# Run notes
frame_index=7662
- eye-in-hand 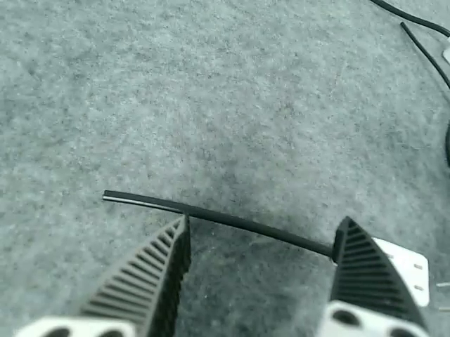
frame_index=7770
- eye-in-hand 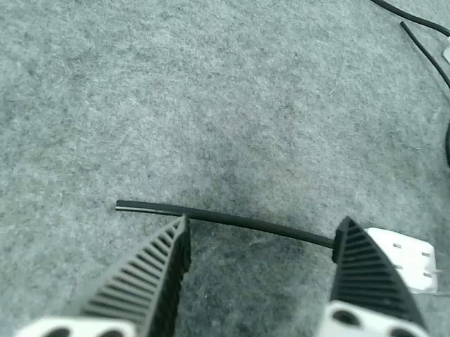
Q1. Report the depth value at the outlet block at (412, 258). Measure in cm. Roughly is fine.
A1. 18

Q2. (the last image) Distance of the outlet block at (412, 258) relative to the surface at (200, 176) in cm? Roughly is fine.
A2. 13

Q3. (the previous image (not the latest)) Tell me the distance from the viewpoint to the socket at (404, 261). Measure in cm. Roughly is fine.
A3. 18

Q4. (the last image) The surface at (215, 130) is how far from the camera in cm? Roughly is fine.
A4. 19

